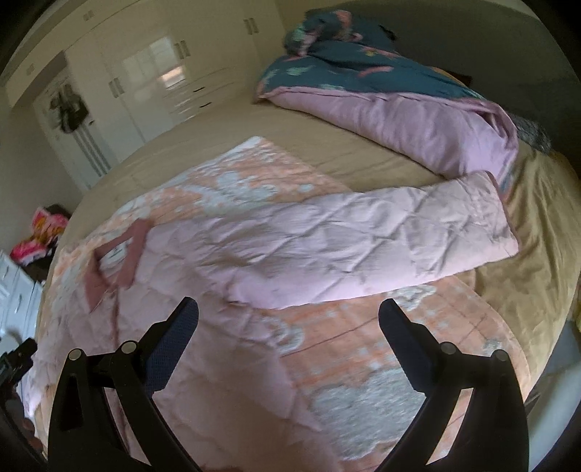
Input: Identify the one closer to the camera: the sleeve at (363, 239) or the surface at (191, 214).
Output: sleeve at (363, 239)
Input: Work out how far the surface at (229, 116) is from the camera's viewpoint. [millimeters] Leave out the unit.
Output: 984
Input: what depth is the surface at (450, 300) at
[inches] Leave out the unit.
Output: 7.8
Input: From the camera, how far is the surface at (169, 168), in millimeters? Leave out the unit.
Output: 703
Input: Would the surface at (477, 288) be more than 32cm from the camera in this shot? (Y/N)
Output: N
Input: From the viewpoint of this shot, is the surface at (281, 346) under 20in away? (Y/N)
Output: Y
